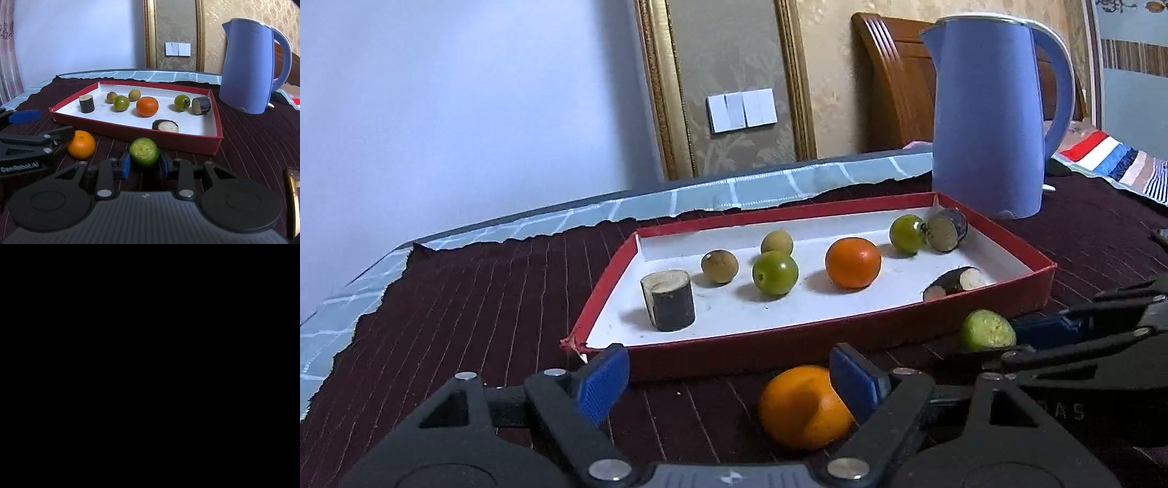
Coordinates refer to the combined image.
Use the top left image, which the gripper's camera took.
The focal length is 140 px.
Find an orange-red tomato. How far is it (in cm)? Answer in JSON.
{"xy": [147, 106], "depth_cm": 25.7}
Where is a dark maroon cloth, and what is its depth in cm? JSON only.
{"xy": [253, 140], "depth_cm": 18.8}
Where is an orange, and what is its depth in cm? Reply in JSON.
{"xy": [81, 144], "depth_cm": 17.3}
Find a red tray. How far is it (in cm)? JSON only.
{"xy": [131, 131], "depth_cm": 19.4}
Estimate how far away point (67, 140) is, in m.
0.159
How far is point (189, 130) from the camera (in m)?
0.229
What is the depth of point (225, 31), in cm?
26.8
